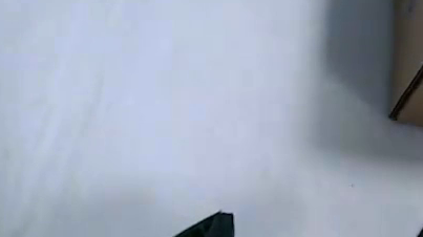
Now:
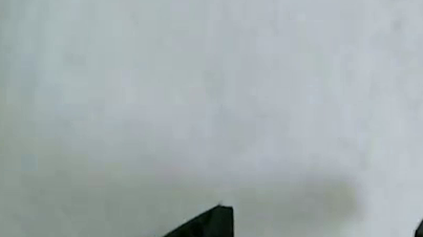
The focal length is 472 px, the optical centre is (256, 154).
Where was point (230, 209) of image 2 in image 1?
moved
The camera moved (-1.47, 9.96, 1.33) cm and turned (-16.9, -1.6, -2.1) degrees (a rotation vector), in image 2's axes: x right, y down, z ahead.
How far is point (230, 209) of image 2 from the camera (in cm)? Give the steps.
Same point in image 1: it moved, so can't triangulate
Depth: about 12.7 cm
